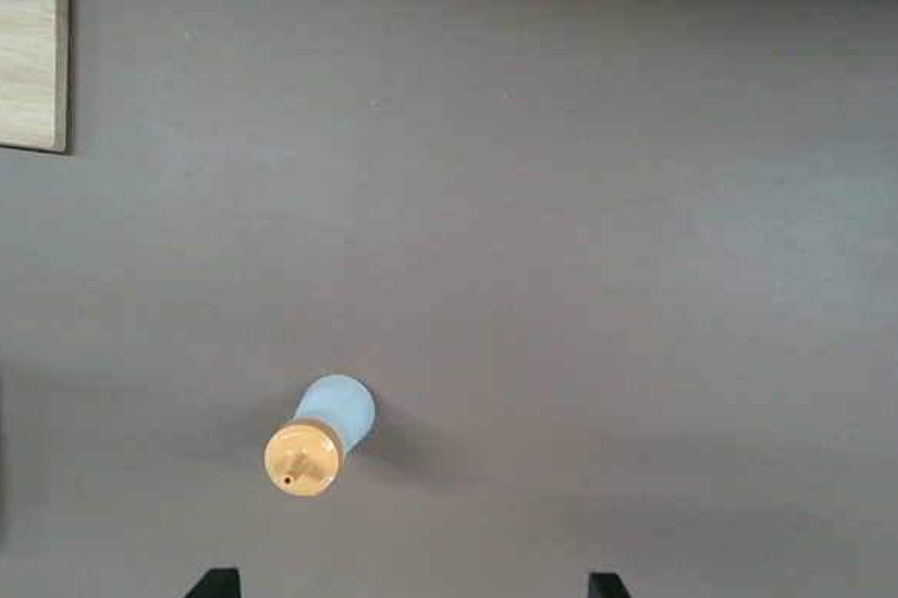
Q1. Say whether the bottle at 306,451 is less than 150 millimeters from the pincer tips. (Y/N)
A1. N

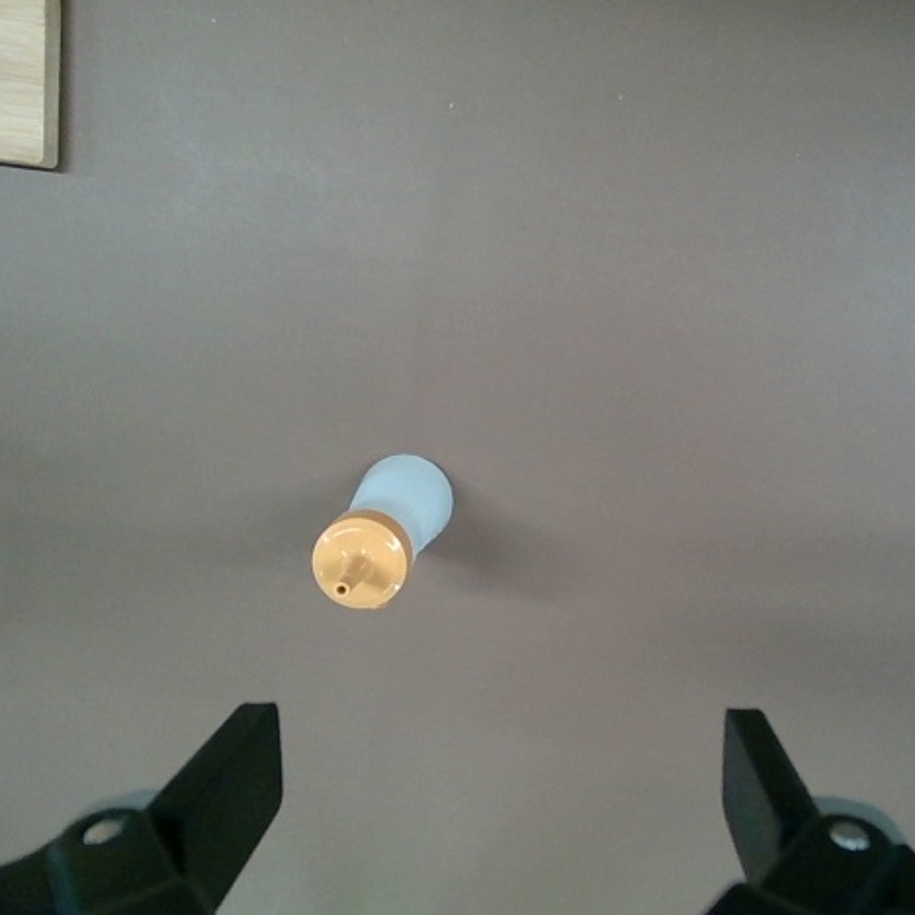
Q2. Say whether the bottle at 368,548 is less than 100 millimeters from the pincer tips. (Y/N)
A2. N

